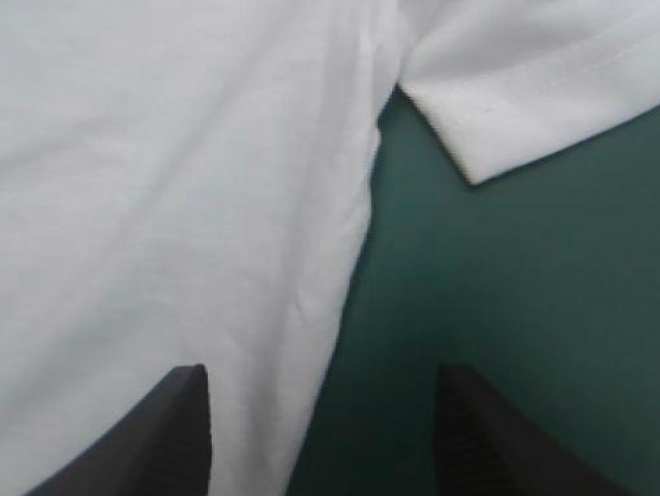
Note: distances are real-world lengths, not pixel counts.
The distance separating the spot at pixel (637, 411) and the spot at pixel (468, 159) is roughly 7.1 centimeters.
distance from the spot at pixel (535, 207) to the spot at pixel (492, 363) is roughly 4.0 centimeters
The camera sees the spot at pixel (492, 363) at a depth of 15.8 centimeters.
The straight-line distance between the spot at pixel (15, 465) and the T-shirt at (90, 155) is 8.1 centimeters.
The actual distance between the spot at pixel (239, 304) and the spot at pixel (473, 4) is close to 9.9 centimeters.
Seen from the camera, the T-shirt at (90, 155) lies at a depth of 16.9 centimeters.
